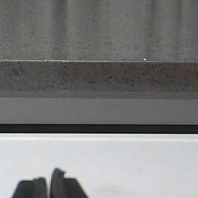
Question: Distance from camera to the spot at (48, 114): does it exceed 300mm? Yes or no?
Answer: yes

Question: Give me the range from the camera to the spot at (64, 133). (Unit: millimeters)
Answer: approximately 582mm

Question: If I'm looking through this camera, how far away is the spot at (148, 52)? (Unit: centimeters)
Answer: approximately 57.6cm

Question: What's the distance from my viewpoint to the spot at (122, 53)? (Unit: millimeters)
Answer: approximately 568mm

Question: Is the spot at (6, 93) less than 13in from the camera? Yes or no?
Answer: no

